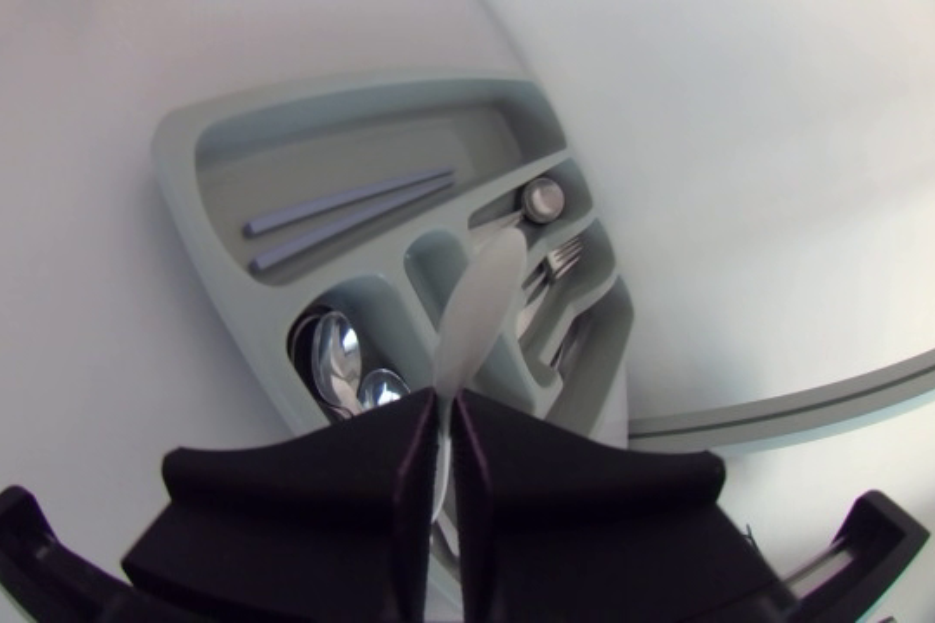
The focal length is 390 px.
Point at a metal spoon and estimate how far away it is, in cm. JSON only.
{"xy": [383, 388], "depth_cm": 17.8}
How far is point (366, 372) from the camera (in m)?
0.177
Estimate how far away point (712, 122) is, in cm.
43.5
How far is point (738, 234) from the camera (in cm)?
49.4
